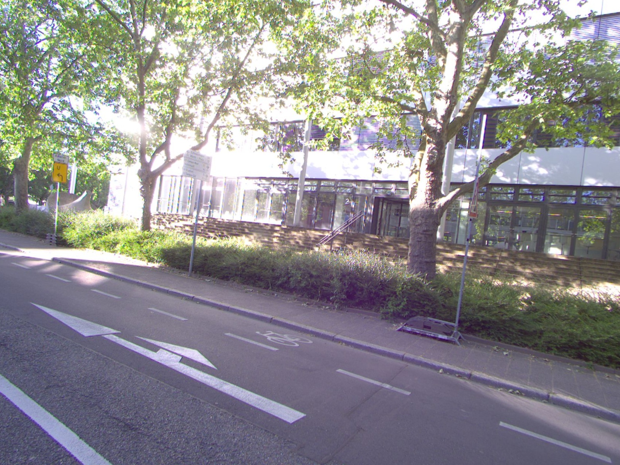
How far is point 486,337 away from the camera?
290 inches

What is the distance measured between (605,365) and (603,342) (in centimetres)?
37

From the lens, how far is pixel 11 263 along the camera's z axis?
9982mm

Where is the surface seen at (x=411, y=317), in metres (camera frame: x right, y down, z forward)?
(2.17, 1.74, 8.15)

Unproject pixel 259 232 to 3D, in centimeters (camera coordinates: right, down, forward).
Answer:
(-269, 1, 2022)

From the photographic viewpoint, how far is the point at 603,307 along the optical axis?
7.79 m

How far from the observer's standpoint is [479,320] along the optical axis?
7.40 meters

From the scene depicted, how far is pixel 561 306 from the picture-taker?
7.55 meters

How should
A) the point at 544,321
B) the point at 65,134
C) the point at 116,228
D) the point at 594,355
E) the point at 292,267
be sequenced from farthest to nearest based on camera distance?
the point at 65,134, the point at 116,228, the point at 292,267, the point at 544,321, the point at 594,355

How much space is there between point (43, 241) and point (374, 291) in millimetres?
14796

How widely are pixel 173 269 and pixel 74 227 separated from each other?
633 cm

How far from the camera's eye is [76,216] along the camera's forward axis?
17.8 metres

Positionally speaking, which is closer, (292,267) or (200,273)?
(292,267)

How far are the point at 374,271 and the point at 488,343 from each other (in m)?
2.79

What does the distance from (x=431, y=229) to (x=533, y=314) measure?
2.67 meters

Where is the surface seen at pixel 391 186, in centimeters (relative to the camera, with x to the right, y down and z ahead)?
(571, -308, 2711)

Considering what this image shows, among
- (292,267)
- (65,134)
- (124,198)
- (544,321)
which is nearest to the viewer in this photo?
(544,321)

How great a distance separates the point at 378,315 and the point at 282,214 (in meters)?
18.1

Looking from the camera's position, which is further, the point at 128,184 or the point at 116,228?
the point at 128,184

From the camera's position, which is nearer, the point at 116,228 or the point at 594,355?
the point at 594,355

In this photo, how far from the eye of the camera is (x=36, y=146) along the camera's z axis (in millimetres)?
20695

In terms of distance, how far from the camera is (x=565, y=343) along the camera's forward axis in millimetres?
6684

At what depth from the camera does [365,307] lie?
343 inches
